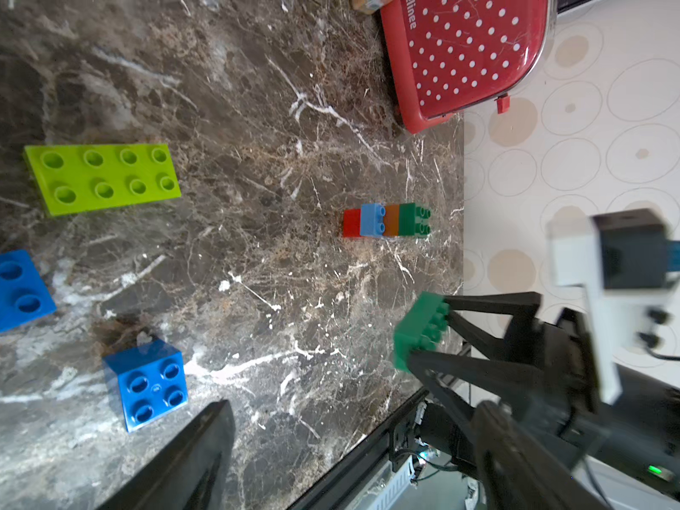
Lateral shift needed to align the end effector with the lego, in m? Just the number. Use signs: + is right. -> -0.137
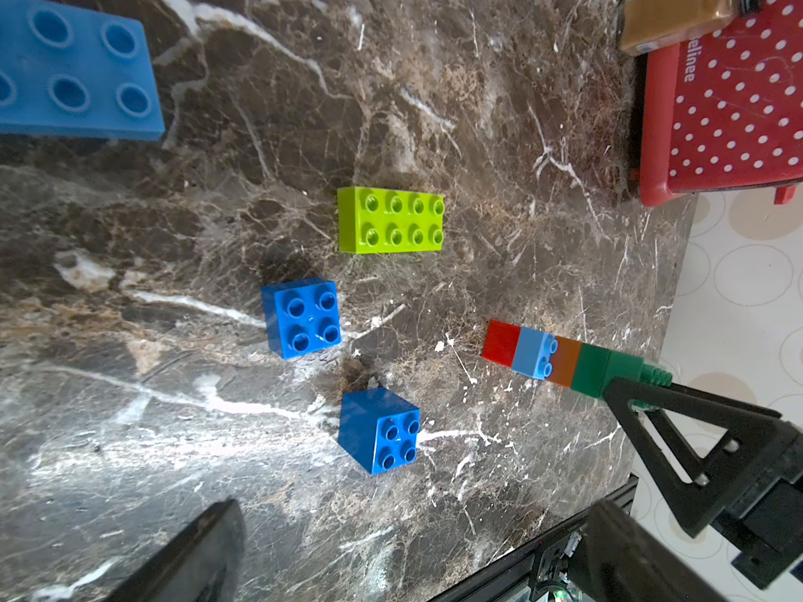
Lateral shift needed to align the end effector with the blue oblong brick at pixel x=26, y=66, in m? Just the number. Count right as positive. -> -0.111
